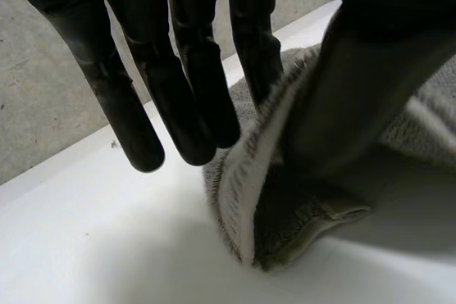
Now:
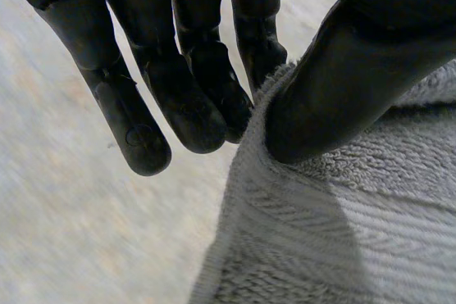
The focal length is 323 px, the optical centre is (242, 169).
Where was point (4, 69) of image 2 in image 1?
out of view
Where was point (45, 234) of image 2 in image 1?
out of view
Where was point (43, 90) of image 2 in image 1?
out of view
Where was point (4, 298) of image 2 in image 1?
out of view
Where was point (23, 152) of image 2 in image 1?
out of view
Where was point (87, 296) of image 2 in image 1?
out of view
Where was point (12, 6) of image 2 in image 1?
out of view
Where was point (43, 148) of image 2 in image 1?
out of view
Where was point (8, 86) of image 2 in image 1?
out of view
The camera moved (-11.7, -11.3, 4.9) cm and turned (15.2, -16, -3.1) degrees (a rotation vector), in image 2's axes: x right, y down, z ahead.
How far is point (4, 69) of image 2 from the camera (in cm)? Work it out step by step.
Match in image 1: out of view, so can't triangulate
Estimated depth: about 44.7 cm
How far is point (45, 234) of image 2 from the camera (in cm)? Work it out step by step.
Match in image 1: out of view, so can't triangulate
Estimated depth: about 45.2 cm
